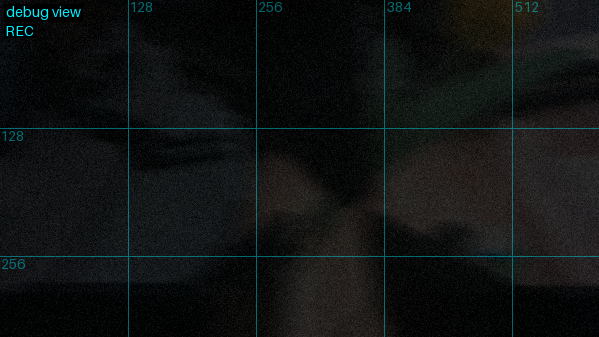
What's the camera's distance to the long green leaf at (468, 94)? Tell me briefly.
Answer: Maybe 4.5 inches.
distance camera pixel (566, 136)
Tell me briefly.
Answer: Around 17.1 inches.
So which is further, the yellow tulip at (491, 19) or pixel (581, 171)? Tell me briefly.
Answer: My answer is pixel (581, 171).
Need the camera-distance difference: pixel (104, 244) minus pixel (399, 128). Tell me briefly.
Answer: By about 66.8 inches.
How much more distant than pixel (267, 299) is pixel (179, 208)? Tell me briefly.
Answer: Just about 70.3 inches.
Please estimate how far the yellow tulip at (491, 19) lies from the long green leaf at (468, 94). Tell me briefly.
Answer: They're about 1.9 inches apart.
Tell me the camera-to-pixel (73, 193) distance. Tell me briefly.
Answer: 87.7 inches or so.
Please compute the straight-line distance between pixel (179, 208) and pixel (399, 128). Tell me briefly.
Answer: 75.4 inches
